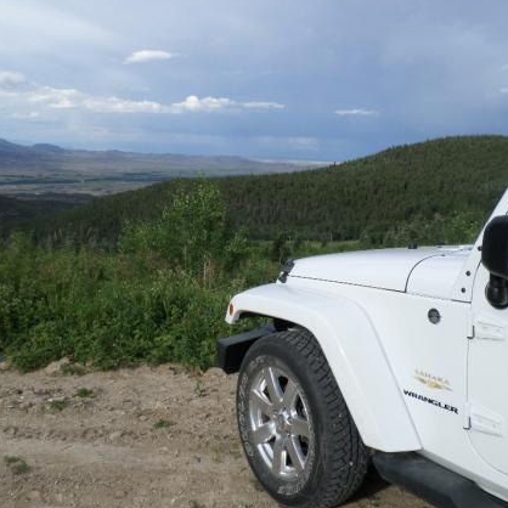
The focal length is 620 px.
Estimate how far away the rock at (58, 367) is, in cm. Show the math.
Edge pixels: (44, 372), (70, 361)
Physical span ~ 24.7 cm
Apparent span = sqrt((70 - 44)**2 + (372 - 361)**2) = 28 px
Depth = focal length * physical span / apparent span = 620 * 24.7 / 28 = 546.9 cm
